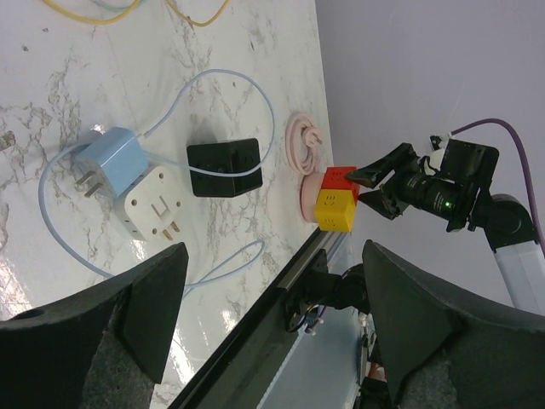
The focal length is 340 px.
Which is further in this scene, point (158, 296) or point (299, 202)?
point (299, 202)

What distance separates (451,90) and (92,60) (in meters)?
0.670

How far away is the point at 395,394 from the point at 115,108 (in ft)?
0.985

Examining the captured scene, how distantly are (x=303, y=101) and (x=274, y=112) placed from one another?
12.1 centimetres

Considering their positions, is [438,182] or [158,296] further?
[438,182]

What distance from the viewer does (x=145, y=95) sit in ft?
1.055

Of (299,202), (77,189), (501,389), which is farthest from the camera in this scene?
(299,202)

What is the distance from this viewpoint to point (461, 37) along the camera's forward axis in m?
0.644

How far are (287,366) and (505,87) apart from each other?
0.675 metres

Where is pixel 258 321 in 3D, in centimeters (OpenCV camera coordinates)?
(-3.0, 18.0, 51.9)

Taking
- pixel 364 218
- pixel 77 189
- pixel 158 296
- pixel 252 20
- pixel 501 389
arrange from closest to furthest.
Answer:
pixel 501 389, pixel 158 296, pixel 77 189, pixel 252 20, pixel 364 218

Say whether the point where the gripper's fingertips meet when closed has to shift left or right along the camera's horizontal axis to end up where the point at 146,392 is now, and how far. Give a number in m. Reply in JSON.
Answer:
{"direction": "left", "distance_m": 0.039}

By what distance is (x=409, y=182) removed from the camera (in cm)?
53.6

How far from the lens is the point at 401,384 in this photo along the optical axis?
0.101m

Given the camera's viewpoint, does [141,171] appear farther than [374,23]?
No

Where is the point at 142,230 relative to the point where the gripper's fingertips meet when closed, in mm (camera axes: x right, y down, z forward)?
(-122, 4, 157)

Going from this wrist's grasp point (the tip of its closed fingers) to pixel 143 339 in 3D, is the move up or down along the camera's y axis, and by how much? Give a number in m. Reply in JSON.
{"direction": "down", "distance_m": 0.022}

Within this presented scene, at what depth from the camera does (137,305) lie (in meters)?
0.095

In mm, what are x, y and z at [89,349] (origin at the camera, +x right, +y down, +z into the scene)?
(-41, 31, 71)

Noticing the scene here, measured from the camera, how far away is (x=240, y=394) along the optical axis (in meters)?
0.473

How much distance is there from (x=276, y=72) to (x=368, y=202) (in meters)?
0.290

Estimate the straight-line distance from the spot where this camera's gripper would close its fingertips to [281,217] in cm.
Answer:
42.4

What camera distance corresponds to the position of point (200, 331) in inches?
15.81

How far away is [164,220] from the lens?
330 millimetres

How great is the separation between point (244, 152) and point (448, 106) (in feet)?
1.767

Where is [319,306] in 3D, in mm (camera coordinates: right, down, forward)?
(90, 215, 714)

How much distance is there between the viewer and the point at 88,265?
27.5cm
